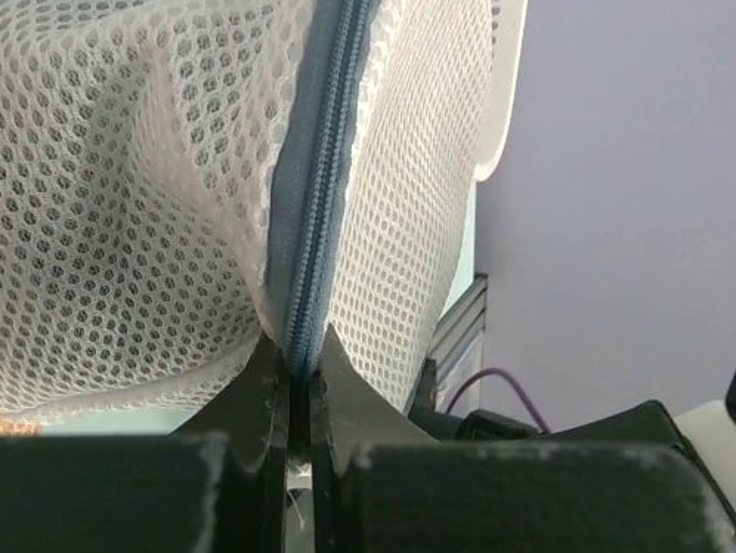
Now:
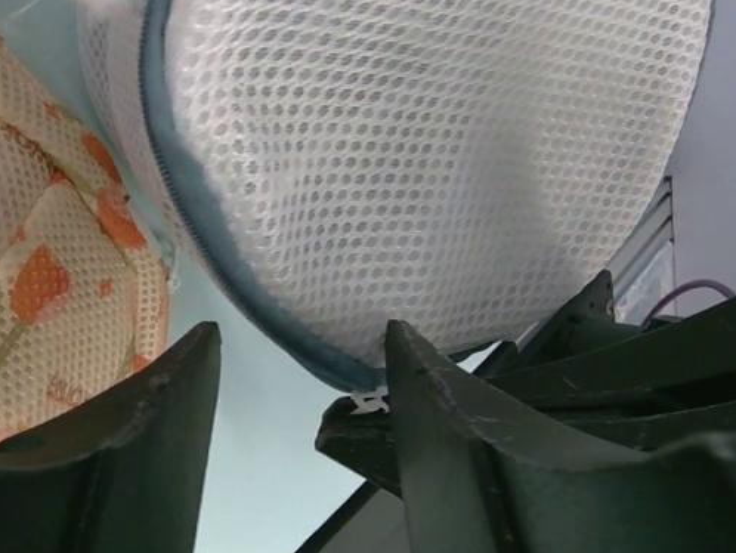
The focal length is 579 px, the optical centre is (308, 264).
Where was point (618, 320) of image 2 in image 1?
[436, 406]
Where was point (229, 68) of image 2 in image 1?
moved
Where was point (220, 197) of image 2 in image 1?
moved
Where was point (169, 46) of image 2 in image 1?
moved
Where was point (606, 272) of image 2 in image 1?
[431, 361]
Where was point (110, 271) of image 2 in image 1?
out of view
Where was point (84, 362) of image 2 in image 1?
out of view
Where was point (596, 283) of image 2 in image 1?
[425, 370]
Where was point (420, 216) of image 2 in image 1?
moved
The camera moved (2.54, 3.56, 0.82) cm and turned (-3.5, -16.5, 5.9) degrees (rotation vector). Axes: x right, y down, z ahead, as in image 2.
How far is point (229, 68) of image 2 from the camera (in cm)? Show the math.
In image 1: it moved, so can't triangulate
Estimated depth ≈ 11.3 cm
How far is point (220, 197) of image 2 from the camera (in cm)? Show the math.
In image 1: it moved, so can't triangulate
Estimated depth ≈ 12.1 cm
